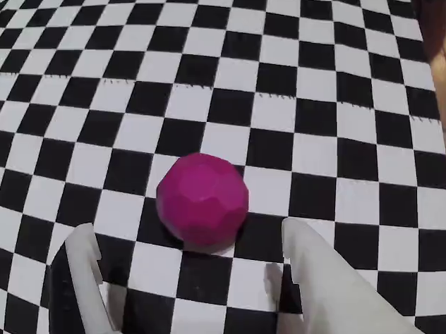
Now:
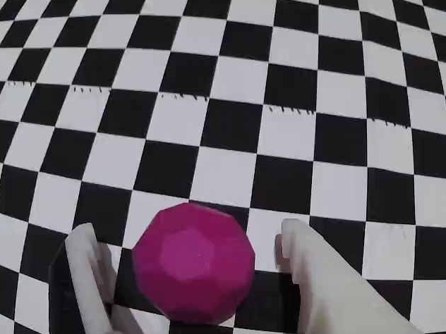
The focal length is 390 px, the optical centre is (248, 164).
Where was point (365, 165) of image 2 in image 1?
[335, 135]
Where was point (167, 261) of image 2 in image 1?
[185, 186]
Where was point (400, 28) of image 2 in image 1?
[367, 33]
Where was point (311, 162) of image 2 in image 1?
[292, 133]
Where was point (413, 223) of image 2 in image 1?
[377, 180]
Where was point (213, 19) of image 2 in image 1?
[215, 29]
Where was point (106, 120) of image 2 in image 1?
[132, 104]
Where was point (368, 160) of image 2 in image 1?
[338, 132]
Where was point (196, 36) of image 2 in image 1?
[202, 42]
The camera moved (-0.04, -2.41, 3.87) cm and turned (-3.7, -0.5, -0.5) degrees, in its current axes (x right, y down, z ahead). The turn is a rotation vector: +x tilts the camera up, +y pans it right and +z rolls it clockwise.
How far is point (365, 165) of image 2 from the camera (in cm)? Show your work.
In image 1: (335, 135)
Lens distortion: too large to triangulate
Depth ~ 13.4 cm
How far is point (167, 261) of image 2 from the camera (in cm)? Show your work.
In image 1: (185, 186)
Lens distortion: too large to triangulate
Depth ~ 8.9 cm
